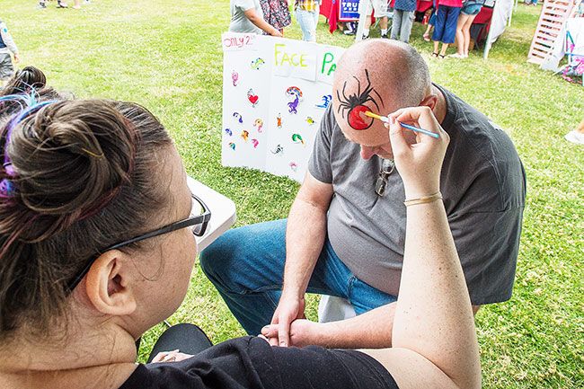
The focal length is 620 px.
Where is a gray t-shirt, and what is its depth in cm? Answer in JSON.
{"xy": [464, 200], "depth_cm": 131.6}
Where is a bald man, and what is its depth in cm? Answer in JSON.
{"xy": [373, 209], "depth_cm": 148.0}
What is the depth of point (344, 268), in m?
1.58
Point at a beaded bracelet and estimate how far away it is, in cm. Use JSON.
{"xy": [423, 199], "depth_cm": 102.2}
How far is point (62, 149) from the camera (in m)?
0.80
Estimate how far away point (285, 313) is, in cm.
147.8
